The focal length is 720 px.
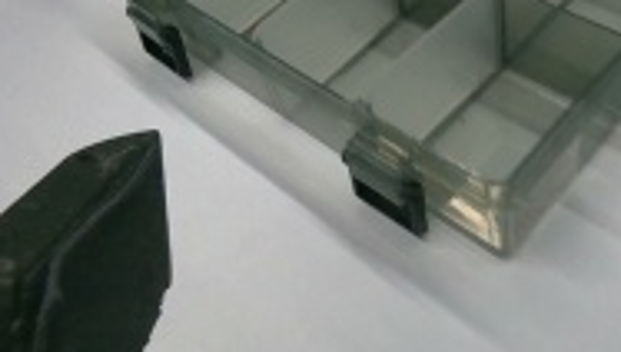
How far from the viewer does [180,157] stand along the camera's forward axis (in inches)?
10.41

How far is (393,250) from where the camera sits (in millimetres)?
221

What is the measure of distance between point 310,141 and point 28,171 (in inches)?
4.22

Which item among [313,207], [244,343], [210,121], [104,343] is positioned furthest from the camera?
[210,121]

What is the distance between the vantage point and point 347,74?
0.267 metres

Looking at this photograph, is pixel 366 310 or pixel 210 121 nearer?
pixel 366 310

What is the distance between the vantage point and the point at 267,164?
0.828 ft

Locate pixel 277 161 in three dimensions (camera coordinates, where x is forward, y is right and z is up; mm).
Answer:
(252, -11, 5)

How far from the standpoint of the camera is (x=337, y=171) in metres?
0.243

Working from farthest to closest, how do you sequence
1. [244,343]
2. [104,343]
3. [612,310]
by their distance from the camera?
[244,343]
[612,310]
[104,343]

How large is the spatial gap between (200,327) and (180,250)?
0.029 meters

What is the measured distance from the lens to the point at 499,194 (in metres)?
0.179

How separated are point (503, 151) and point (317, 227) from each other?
6.5cm

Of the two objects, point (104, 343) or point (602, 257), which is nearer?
point (104, 343)

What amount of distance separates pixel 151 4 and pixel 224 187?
7.4 centimetres

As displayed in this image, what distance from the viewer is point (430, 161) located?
0.617ft

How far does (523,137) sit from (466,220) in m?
0.044

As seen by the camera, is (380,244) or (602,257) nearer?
(602,257)

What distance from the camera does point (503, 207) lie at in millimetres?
184

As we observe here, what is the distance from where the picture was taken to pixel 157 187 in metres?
0.091

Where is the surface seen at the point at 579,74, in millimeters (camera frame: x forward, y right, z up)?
(224, 87, 32)

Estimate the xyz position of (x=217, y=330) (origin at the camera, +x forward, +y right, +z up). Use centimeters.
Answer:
(22.0, -2.7, -4.5)

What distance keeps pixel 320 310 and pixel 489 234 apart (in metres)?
0.054
